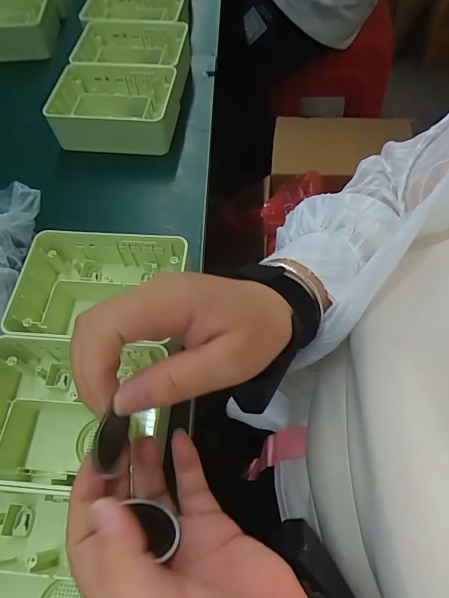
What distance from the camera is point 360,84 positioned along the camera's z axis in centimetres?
128.0

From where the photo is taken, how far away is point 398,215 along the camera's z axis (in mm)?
309

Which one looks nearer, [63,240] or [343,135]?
[63,240]

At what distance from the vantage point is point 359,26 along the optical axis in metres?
1.010

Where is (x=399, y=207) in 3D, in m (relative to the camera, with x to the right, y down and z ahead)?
(0.144, -0.075, 0.311)

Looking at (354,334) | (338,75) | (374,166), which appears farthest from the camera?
(338,75)

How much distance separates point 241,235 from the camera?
0.847m

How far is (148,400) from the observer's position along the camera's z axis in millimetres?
181

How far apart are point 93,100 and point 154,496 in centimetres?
44.5

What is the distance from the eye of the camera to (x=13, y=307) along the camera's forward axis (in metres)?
0.317

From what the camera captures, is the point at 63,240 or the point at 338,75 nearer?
the point at 63,240

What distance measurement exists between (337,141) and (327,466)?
0.877 m

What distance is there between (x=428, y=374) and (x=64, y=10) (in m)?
0.736

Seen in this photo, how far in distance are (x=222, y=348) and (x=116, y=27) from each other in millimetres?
543

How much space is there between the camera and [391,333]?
0.228 metres

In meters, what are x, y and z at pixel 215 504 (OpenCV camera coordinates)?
(-0.005, 0.118, 0.216)

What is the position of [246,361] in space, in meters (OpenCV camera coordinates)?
(0.012, 0.034, 0.203)

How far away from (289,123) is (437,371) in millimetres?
893

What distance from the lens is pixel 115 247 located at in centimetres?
35.8

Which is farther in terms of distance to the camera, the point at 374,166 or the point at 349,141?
the point at 349,141

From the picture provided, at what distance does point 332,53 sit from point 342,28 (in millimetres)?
76

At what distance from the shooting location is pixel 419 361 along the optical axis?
0.692ft

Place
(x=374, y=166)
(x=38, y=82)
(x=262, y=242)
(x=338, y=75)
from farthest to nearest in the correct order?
(x=338, y=75)
(x=262, y=242)
(x=38, y=82)
(x=374, y=166)
